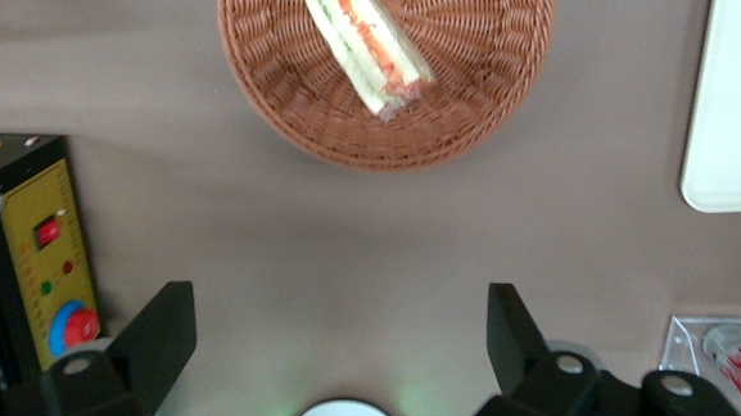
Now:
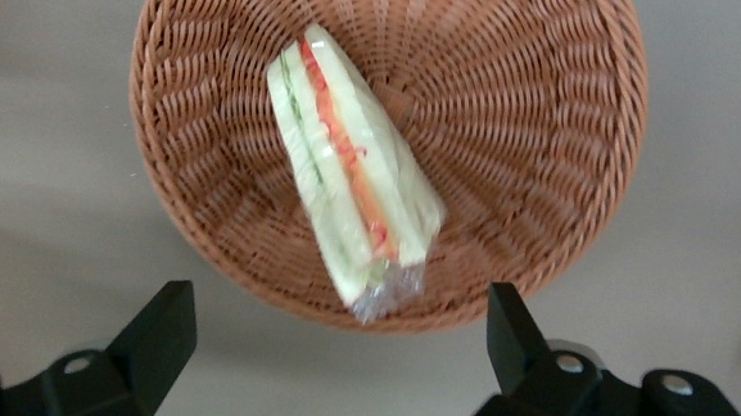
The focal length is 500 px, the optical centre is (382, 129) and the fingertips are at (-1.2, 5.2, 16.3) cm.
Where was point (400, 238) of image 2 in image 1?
[403, 68]
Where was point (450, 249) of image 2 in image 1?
[444, 110]
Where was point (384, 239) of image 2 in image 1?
[392, 70]
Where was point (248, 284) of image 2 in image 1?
[308, 145]
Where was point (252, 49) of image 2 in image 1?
out of view
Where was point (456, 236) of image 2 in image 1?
[447, 102]
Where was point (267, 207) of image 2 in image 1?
[313, 98]
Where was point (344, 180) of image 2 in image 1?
[363, 44]
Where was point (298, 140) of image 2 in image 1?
[331, 29]
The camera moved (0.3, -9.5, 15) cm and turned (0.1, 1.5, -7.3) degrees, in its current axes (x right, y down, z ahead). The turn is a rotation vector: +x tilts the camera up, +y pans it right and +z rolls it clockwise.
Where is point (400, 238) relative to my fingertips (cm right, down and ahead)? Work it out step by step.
Same point in image 1: (403, 68)
Lens distortion: small
Corrected for the turn = (403, 68) rotated by (-0.1, -1.5, 7.3) degrees = (397, 71)
Shift in y = 71 − 238 = -167 px
Pixels from centre = 71 − 129 = -58 px
Depth = (focal length × move down − pixels from centre × move ahead) ÷ shift = (500 × (-9.5) − (-58) × 15) ÷ (-167) = (-4750 − (-870)) ÷ (-167) = -3880 ÷ (-167) = 23.2 cm
Right of the camera = (x − centre x) × depth ÷ focal length = (400 − 382) × 23.2 ÷ 500 = 0.8 cm
Down from the camera = (y − centre y) × depth ÷ focal length = (238 − 129) × 23.2 ÷ 500 = 5.1 cm
From the fingertips = (right, down, depth) − fingertips = (0.8, 5.1, 23.2) − (-1.2, 5.2, 16.3) = (2.0, -0.1, 6.9) cm
If I closed now, would that point be between the fingertips? no
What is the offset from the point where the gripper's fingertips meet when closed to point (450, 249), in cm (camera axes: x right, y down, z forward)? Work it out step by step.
Same point in image 1: (444, 110)
Lens distortion: small
Corrected for the turn = (444, 110) rotated by (-0.1, -1.5, 7.3) degrees = (433, 118)
Shift in y = 118 − 249 = -131 px
Pixels from centre = 118 − 129 = -11 px
Depth = (focal length × move down − pixels from centre × move ahead) ÷ shift = (500 × (-9.5) − (-11) × 15) ÷ (-131) = (-4750 − (-165)) ÷ (-131) = -4585 ÷ (-131) = 35.0 cm
Right of the camera = (x − centre x) × depth ÷ focal length = (450 − 382) × 35.0 ÷ 500 = 4.8 cm
Down from the camera = (y − centre y) × depth ÷ focal length = (249 − 129) × 35.0 ÷ 500 = 8.4 cm
From the fingertips = (right, down, depth) − fingertips = (4.8, 8.4, 35.0) − (-1.2, 5.2, 16.3) = (6.0, 3.2, 18.7) cm
If I closed now, would that point be between the fingertips? no
